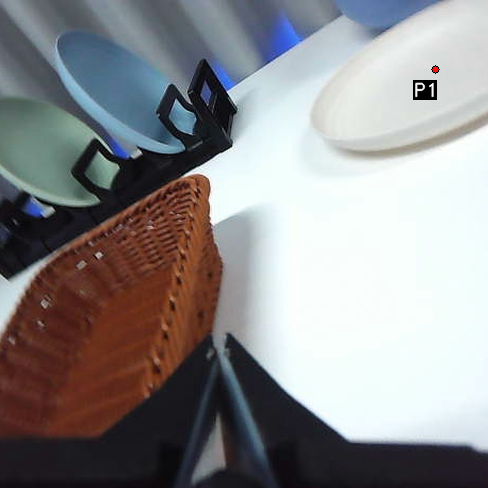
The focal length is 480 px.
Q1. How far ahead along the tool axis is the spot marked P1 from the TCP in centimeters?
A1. About 31.6 cm

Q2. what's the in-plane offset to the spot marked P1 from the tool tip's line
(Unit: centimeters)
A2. 17.5 cm right; 7.0 cm up

